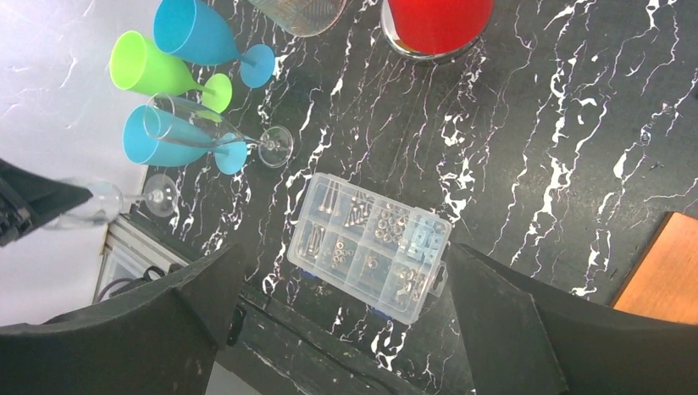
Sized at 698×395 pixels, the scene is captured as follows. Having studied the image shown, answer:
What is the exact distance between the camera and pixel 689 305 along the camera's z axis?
33.8 cm

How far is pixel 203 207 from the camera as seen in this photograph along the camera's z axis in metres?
0.671

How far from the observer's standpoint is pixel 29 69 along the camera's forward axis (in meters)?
0.596

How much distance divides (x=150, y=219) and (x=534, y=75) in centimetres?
72.4

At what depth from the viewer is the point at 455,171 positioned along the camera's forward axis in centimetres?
46.5

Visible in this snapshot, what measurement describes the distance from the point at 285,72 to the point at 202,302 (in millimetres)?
547

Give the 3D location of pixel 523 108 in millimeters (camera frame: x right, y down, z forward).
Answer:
(206, -104, 432)

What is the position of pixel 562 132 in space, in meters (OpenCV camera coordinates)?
(0.241, -0.073, 0.412)

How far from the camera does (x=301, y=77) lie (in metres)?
0.584

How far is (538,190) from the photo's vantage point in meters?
0.420

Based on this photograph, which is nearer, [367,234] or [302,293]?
[367,234]

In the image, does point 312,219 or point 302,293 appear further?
point 302,293

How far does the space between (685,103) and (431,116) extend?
0.845 ft

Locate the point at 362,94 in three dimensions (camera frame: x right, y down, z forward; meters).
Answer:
(0.019, -0.148, 0.532)

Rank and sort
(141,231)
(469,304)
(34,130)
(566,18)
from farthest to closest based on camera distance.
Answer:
(141,231), (34,130), (566,18), (469,304)

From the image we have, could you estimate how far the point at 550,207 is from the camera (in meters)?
0.414

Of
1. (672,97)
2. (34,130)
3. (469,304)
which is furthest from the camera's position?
(34,130)

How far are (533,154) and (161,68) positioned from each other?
510mm

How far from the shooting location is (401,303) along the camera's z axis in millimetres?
447

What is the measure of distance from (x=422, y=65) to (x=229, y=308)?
44.4 cm

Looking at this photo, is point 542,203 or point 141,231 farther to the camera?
point 141,231

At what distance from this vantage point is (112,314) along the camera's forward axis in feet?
0.246

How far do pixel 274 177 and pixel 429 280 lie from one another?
301mm
